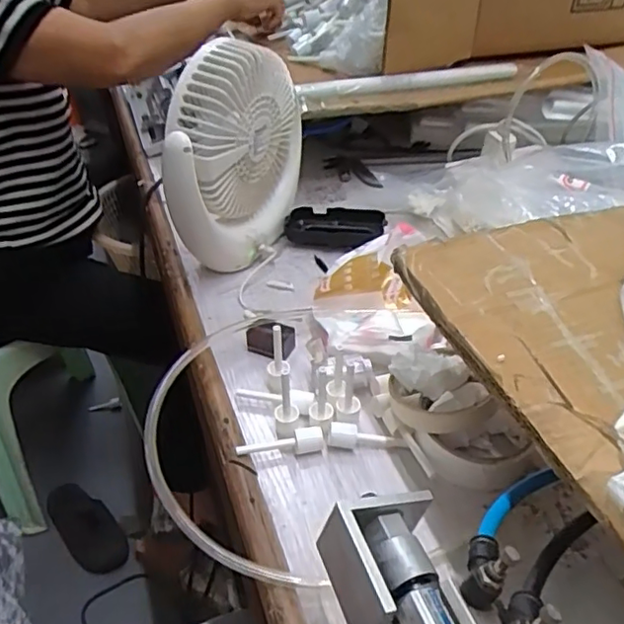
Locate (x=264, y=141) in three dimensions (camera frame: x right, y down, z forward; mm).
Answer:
(-48, -172, 592)

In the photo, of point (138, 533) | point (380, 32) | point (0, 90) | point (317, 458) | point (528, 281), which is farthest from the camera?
point (138, 533)

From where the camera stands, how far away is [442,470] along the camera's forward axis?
0.415m

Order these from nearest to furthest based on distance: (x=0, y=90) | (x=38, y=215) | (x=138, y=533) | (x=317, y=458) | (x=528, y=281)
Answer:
(x=528, y=281)
(x=317, y=458)
(x=0, y=90)
(x=38, y=215)
(x=138, y=533)

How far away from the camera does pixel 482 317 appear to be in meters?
0.351

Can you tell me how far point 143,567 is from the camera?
1.100 metres

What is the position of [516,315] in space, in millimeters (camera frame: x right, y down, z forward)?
(124, 2, 354)

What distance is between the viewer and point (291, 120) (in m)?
0.628

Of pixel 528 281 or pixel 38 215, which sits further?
pixel 38 215

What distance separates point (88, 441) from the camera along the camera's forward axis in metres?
1.423

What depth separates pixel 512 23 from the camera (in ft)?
2.637

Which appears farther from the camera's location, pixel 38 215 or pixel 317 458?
pixel 38 215

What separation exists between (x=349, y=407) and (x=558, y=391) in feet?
0.612

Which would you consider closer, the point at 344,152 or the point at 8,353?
the point at 344,152

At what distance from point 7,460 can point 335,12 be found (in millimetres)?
943

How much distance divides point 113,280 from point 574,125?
2.437 ft

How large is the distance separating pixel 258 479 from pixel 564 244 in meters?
0.274

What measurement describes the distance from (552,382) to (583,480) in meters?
0.060

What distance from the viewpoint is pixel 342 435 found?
446 millimetres

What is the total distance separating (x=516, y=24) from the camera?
805mm

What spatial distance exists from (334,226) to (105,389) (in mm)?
1045

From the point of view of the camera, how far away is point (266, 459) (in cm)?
44.5

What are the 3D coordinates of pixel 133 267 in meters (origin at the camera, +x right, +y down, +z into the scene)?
(-0.307, -0.077, 1.012)
